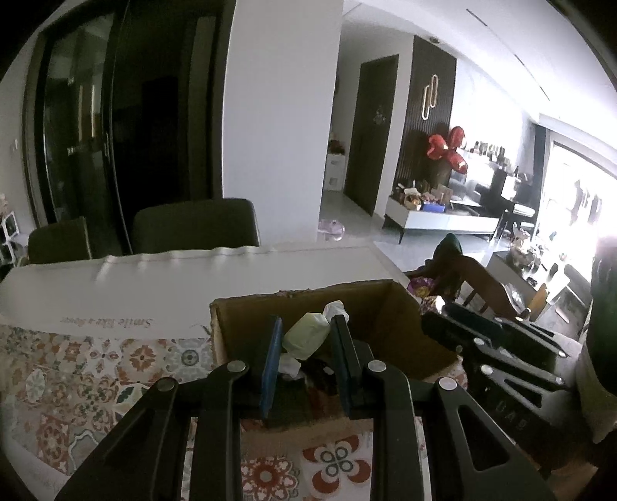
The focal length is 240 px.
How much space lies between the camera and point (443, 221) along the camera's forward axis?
2.32 m

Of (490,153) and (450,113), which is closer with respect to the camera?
(450,113)

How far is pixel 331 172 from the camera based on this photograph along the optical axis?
11.143 feet

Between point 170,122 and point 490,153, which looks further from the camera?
point 490,153

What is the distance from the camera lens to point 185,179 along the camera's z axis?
129.9 centimetres

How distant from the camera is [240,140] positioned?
3.646 feet

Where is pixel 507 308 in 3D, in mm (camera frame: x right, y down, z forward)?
(504, 115, 424)

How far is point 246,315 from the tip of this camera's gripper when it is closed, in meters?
0.15

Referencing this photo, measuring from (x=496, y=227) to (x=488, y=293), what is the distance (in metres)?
3.35

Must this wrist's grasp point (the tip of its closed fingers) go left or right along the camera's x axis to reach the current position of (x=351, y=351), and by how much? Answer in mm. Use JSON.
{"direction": "right", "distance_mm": 19}

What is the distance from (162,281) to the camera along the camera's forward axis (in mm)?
474

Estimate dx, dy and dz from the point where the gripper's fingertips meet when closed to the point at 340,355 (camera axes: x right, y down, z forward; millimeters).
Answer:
(15, 4, -38)

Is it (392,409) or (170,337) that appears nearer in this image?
(392,409)

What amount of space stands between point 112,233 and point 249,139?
1.13 m

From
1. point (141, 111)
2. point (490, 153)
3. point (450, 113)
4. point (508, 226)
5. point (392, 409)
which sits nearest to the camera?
point (392, 409)

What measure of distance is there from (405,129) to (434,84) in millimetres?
671

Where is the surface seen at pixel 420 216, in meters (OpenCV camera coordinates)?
(1.164, -0.461, 2.187)

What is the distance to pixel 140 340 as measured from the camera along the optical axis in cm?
33.5

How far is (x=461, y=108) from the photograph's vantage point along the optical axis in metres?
1.93

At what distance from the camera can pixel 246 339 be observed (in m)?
0.28

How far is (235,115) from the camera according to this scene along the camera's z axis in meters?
1.02

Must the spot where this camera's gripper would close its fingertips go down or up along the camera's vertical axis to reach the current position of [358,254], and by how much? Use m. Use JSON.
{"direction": "up", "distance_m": 0.057}

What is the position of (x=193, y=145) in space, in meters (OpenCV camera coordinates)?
(-0.664, -0.693, 1.173)

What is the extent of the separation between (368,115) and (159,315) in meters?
3.28

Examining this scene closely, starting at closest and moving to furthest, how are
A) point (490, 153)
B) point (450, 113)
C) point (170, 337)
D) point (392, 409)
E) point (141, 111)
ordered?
point (392, 409) → point (170, 337) → point (141, 111) → point (450, 113) → point (490, 153)

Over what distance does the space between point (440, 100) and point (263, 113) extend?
2142 millimetres

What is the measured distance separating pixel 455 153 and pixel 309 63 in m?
1.94
